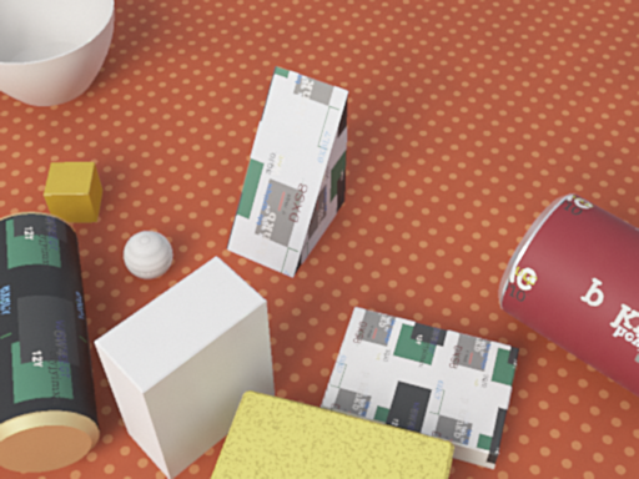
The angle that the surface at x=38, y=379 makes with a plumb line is 79 deg.
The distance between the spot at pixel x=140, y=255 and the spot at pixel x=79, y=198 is 2.4 in.
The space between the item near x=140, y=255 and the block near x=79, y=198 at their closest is 1.5 in.
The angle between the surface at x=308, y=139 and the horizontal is 53 deg.
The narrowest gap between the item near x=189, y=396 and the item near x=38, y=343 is 0.4 in.
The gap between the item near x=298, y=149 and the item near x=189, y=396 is 2.4 in.
